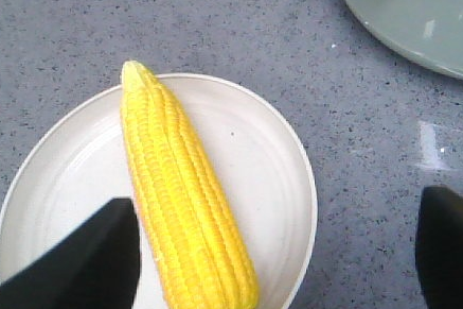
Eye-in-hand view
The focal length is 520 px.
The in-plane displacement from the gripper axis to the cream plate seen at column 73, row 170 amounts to 13.6 cm left and 10.7 cm down.
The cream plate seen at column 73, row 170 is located 27.2 cm from the end effector's fingertips.
